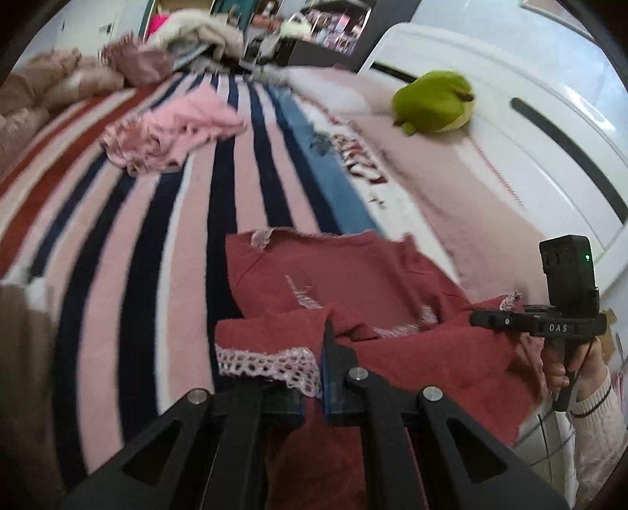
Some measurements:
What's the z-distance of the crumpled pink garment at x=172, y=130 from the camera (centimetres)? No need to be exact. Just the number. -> 29
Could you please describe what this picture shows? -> A black gripper and a second hand-held device are holding up a dark red garment with lace trim over a bed with a striped cover, where other fabric items are lying.
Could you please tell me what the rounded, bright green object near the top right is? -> A plush toy or cushion
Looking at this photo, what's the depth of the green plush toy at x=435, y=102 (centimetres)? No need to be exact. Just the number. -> 46
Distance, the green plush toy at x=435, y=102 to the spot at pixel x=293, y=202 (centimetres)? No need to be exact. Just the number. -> 50
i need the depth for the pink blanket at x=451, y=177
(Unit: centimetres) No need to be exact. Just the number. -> 41
